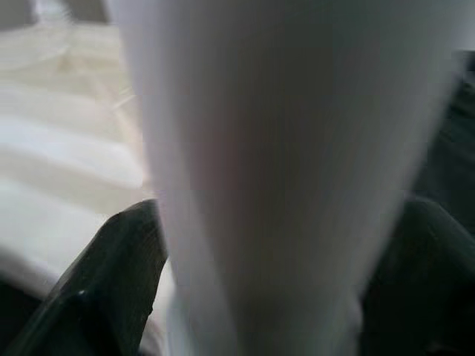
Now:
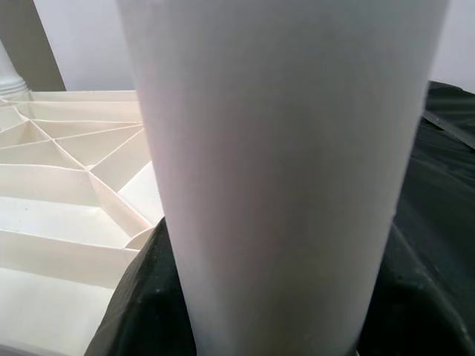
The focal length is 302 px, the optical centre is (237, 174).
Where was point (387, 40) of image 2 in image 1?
out of view
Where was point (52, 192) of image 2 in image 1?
[82, 123]
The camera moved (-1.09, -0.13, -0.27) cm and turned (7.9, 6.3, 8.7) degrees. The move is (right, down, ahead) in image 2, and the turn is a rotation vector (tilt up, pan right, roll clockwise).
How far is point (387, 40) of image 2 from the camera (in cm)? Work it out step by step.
Match in image 1: out of view, so can't triangulate
Depth by eye ≈ 4.1 cm
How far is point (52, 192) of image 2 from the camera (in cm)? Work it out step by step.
Match in image 1: (82, 123)
Lens distortion: small
Corrected for the turn = (82, 123) rotated by (-7.9, -6.3, -8.7) degrees = (36, 191)
Shift in x = 36 − 52 = -16 px
Pixels from centre = 36 − 237 = -201 px
Depth = (focal length × move right − pixels from centre × move ahead) ÷ shift = (302 × (-1.09) − (-201) × (-0.27)) ÷ (-16) = (-329.18 − 54.27) ÷ (-16) = -383.45 ÷ (-16) = 24.0 cm
